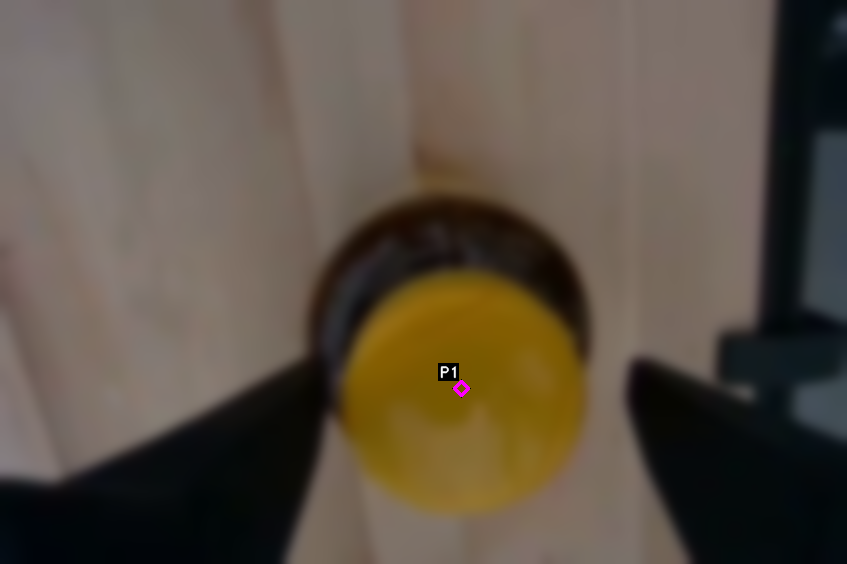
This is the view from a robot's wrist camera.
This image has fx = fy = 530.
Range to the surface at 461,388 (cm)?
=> 9.3
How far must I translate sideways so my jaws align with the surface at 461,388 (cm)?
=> 0.6 to the left
